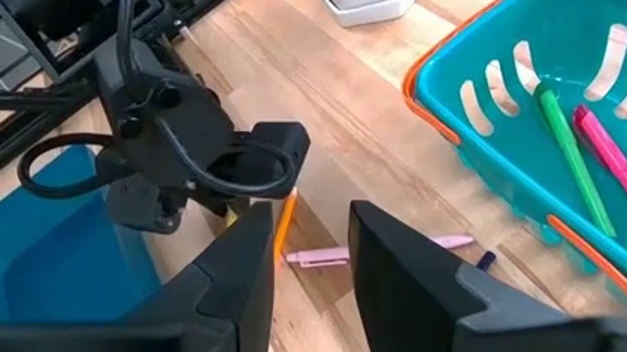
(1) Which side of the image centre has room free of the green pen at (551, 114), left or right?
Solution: left
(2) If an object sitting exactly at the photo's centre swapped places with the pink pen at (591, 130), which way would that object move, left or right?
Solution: right
